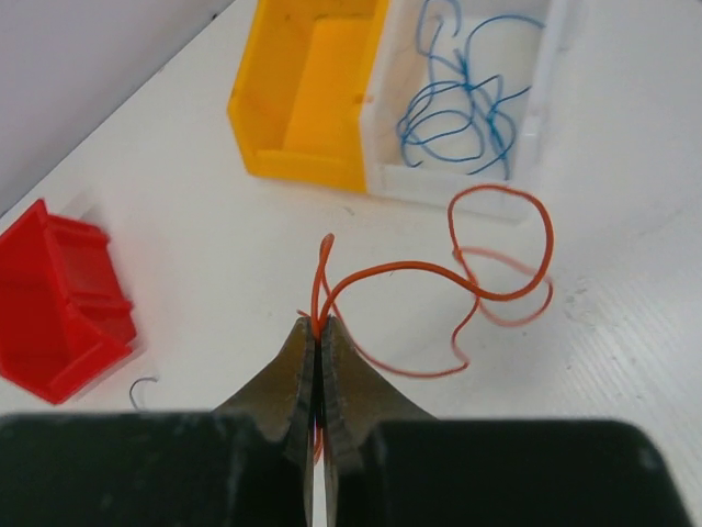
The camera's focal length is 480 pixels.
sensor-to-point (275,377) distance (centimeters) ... 9.3
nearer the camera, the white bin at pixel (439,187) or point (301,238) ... white bin at pixel (439,187)
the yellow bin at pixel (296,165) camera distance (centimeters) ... 39.9
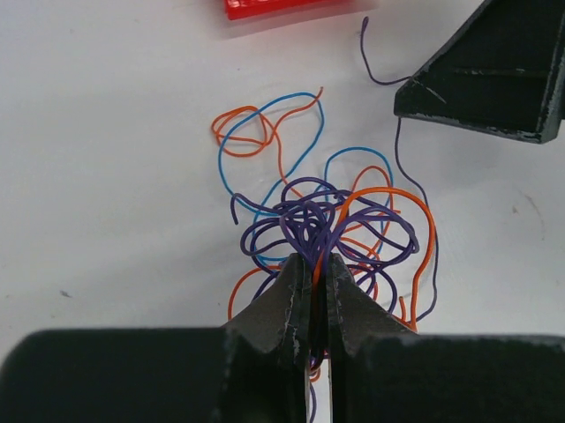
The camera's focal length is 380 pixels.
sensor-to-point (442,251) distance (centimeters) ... 25.3
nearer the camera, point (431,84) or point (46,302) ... point (431,84)
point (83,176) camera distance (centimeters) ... 25.2
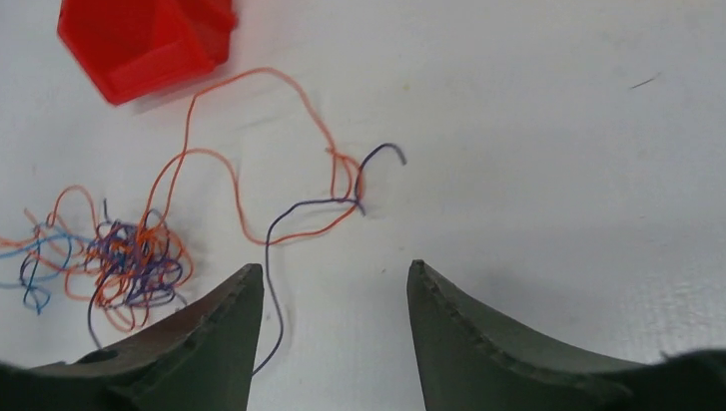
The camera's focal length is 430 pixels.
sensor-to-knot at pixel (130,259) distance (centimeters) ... 32.5
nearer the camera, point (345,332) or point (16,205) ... point (345,332)
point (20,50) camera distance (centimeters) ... 53.4
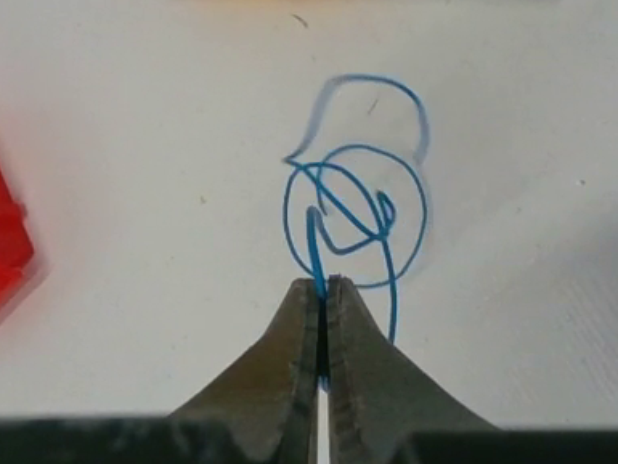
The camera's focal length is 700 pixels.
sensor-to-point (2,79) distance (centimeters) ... 53.0
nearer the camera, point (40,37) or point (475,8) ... point (475,8)
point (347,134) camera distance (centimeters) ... 36.0
